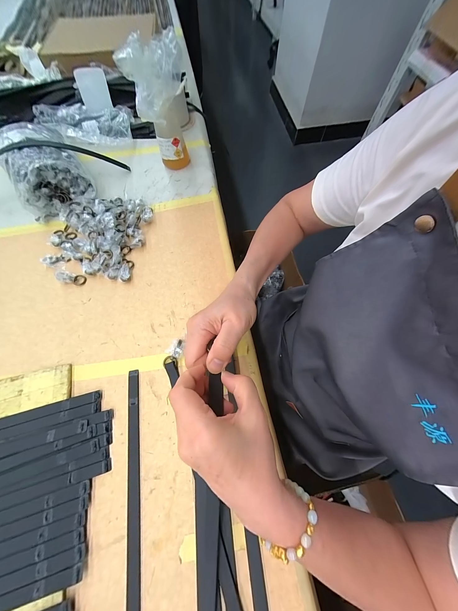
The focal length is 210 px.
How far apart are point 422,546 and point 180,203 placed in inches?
24.46

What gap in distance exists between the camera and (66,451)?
0.953ft

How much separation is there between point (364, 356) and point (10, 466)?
476 mm

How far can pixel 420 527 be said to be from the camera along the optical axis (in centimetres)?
22.6

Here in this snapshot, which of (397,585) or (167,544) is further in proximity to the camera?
(167,544)

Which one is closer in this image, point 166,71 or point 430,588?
point 430,588

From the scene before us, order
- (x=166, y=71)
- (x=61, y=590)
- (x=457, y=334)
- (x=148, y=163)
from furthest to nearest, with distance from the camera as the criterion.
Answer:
(x=148, y=163) > (x=166, y=71) > (x=61, y=590) > (x=457, y=334)

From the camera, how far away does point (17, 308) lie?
1.263 ft

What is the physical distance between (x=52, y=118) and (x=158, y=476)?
0.86 m

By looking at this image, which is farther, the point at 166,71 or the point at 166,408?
the point at 166,71

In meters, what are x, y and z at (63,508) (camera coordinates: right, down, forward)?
(-0.213, 0.261, 0.269)

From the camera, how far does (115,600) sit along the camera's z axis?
24.2cm

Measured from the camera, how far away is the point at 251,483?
0.17 meters

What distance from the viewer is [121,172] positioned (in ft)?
1.70

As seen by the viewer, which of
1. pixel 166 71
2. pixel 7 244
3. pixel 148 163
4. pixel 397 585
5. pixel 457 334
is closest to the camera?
pixel 457 334

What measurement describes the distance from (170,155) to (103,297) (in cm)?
36.2

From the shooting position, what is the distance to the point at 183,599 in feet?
0.78

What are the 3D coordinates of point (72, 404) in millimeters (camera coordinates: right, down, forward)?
(-236, 150, 316)

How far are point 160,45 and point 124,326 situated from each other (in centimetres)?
46.0

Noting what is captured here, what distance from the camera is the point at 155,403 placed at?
0.32m

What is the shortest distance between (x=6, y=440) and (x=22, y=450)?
0.099ft

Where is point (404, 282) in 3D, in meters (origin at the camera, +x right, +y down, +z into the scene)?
(0.165, -0.022, 0.197)

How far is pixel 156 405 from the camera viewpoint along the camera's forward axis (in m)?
0.32
